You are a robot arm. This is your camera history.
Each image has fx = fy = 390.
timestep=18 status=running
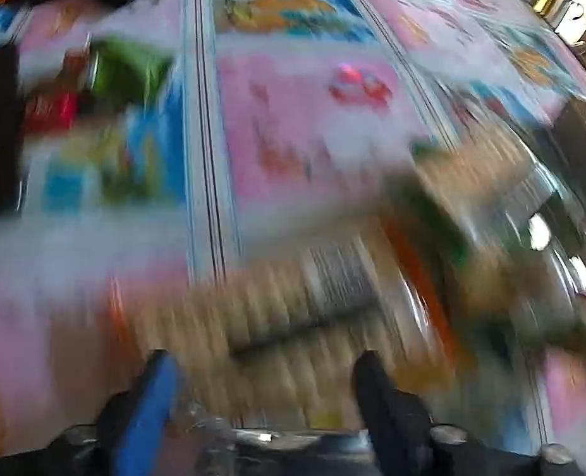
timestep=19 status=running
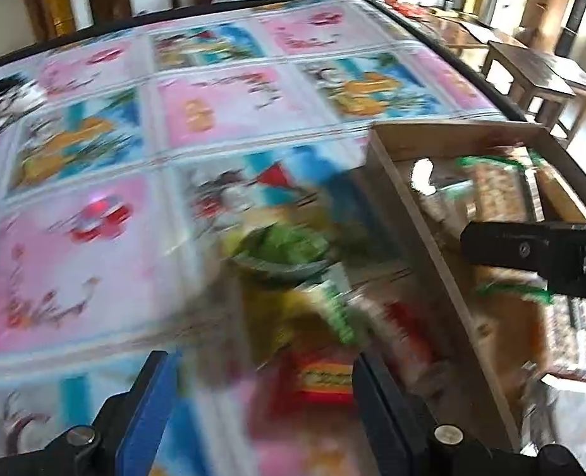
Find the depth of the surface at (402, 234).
The camera sees the surface at (402, 234) at a depth of 255mm.
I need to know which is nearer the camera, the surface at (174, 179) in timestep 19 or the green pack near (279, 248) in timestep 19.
Of the surface at (174, 179) in timestep 19 and the green pack near (279, 248) in timestep 19, the lower depth value goes to the green pack near (279, 248) in timestep 19.
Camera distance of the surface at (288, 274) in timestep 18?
The surface at (288, 274) in timestep 18 has a depth from the camera of 146mm.
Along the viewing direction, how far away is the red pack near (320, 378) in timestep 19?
The range from the camera to the red pack near (320, 378) in timestep 19 is 181mm.
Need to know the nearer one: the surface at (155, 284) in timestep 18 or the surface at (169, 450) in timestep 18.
Comparing how far the surface at (155, 284) in timestep 18 and the surface at (169, 450) in timestep 18 are from the camera, the nearer is the surface at (169, 450) in timestep 18.
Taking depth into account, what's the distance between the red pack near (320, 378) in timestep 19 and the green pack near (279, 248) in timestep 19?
A string stretched from the red pack near (320, 378) in timestep 19 to the green pack near (279, 248) in timestep 19 would measure 72mm.
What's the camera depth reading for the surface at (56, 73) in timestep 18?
The z-distance from the camera to the surface at (56, 73) in timestep 18 is 200mm.
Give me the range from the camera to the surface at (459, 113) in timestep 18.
The surface at (459, 113) in timestep 18 appears at a camera distance of 255mm.
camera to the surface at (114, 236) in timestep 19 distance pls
The image puts the surface at (114, 236) in timestep 19 at a depth of 243mm.
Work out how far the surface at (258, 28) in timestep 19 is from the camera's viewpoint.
The surface at (258, 28) in timestep 19 lies at roughly 467mm from the camera.
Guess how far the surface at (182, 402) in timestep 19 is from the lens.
The surface at (182, 402) in timestep 19 sits 182mm from the camera.
